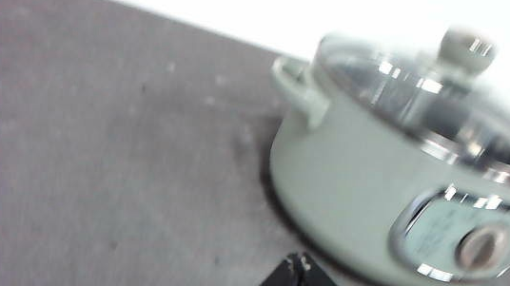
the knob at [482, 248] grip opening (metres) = 0.04
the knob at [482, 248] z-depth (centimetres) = 31
